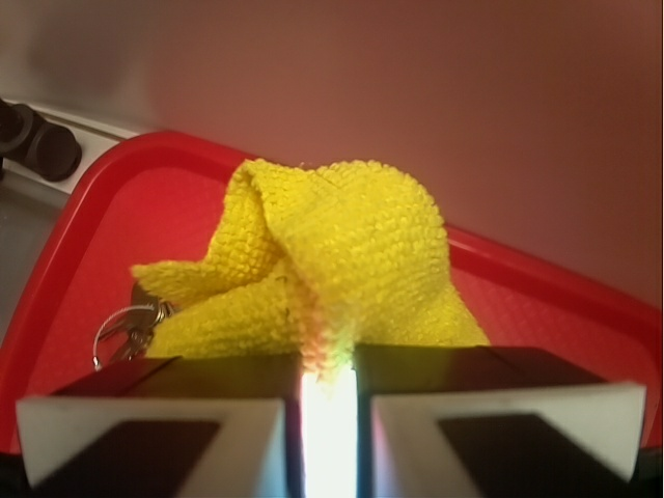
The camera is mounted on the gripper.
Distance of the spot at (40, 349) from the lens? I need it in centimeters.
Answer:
20.5 centimeters
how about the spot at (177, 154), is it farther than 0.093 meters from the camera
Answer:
Yep
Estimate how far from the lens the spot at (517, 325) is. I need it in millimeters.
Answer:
207 millimeters
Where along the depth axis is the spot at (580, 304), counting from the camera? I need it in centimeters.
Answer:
20.6 centimeters
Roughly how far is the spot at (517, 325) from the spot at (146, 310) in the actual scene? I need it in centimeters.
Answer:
22.9 centimeters
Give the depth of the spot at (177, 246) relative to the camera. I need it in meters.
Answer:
0.220 meters
